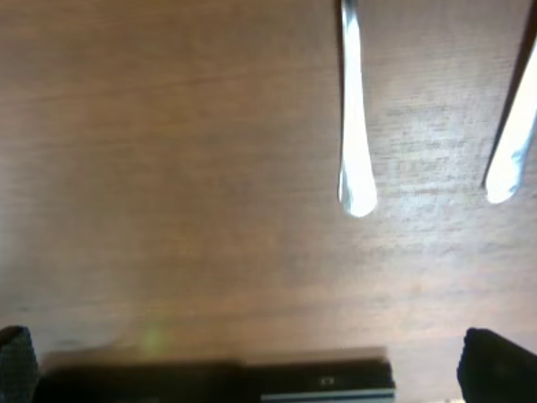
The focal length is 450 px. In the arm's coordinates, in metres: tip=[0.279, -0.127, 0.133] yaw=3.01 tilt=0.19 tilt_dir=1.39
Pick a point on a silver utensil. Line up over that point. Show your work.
Silver utensil: at (363, 202)
Spot straight below the gripper: (247, 87)
Offset right in the image ≈ 0.065 m
Offset up in the image ≈ -0.066 m
Image right, in the arm's axes = (cos(yaw), sin(yaw)) = (cos(3.01), sin(3.01)) = (-0.991, 0.131)
Image up, in the arm's axes = (-sin(yaw), cos(yaw)) = (-0.131, -0.991)
Move = offset right * image right + offset up * image up = 0.065 * (-0.991, 0.131) + (-0.066) * (-0.131, -0.991) = (-0.056, 0.074) m
Goal = tip + move = (0.279, -0.127) + (-0.056, 0.074) = (0.223, -0.053) m
Length of the move = sqrt((-0.056)^2 + 0.074^2) = 0.093 m
Lined up before the move (within 0.02 m)? 0.093 >= 0.02, so no
